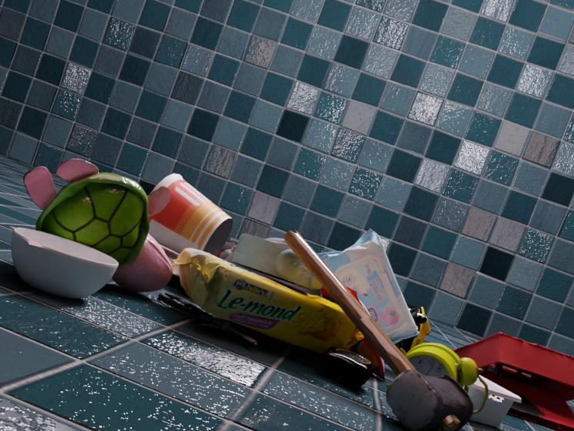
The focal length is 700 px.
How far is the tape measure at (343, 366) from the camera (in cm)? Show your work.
Endpoints: (321, 354), (369, 379)
Actual size: about 6.6 cm
Size in pixels = sqrt((369 - 321)^2 + (379 - 354)^2) = 54 px
Distance = focal length * actual size / size in pixels = 700 * 6.6 / 54 = 85.6 cm
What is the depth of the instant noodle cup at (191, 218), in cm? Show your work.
Endpoints: (154, 189), (223, 247)
Actual size: about 15.4 cm
Size in pixels = sqrt((223 - 154)^2 + (247 - 189)^2) = 90 px
Distance = focal length * actual size / size in pixels = 700 * 15.4 / 90 = 119.8 cm
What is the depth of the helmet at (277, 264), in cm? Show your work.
Endpoints: (224, 246), (321, 284)
Actual size: about 16.8 cm
Size in pixels = sqrt((321 - 224)^2 + (284 - 246)^2) = 104 px
Distance = focal length * actual size / size in pixels = 700 * 16.8 / 104 = 113.1 cm
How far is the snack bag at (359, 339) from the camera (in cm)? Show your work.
Endpoints: (321, 287), (382, 380)
Actual size: about 15.8 cm
Size in pixels = sqrt((382 - 321)^2 + (380 - 287)^2) = 111 px
Distance = focal length * actual size / size in pixels = 700 * 15.8 / 111 = 99.6 cm
